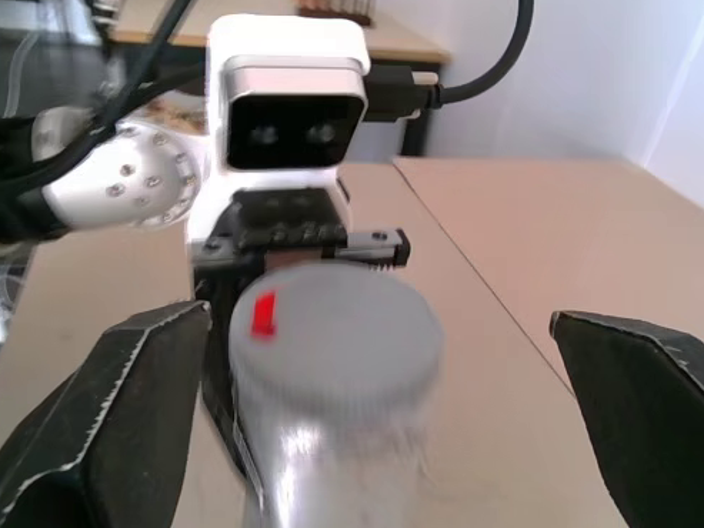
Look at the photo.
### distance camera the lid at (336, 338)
0.119 m.

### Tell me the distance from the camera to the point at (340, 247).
0.185 m.

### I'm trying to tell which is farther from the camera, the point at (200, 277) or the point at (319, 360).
The point at (200, 277).

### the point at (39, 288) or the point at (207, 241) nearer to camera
The point at (207, 241).

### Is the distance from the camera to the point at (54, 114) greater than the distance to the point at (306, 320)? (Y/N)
Y.

